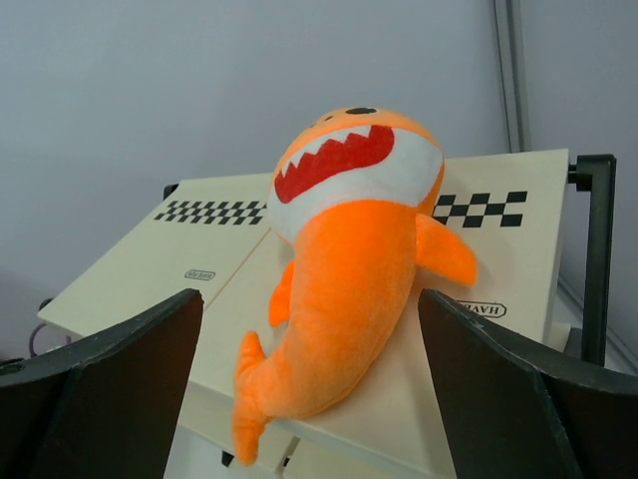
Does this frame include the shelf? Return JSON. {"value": true}
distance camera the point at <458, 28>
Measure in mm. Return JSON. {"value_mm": 594}
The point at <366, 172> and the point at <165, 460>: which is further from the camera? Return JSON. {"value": "point at <366, 172>"}
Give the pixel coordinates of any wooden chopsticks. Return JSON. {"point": null}
